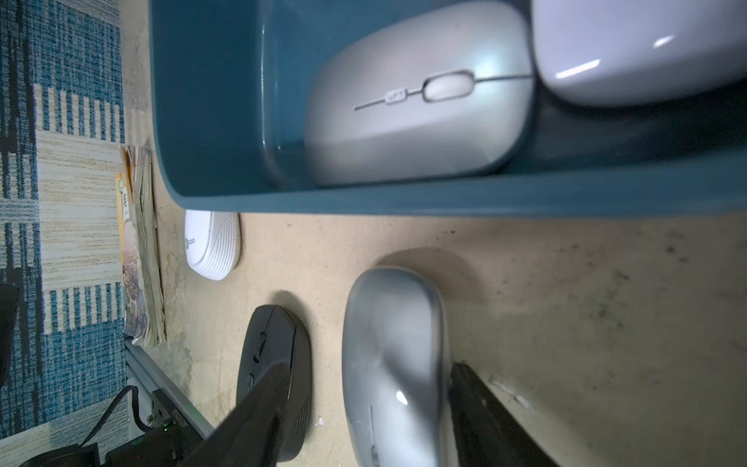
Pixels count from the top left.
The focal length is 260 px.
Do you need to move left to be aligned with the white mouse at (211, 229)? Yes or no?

yes

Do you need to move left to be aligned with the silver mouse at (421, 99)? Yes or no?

no

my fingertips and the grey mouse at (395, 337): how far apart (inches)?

around 0.6 inches

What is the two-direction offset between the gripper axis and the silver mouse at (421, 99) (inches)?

0.7 inches right; 3.4 inches up

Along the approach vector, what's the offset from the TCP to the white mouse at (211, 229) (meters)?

around 0.122 meters

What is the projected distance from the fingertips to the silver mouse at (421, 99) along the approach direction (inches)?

around 1.5 inches

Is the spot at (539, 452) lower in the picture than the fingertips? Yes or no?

yes

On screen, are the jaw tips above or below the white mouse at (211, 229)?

below

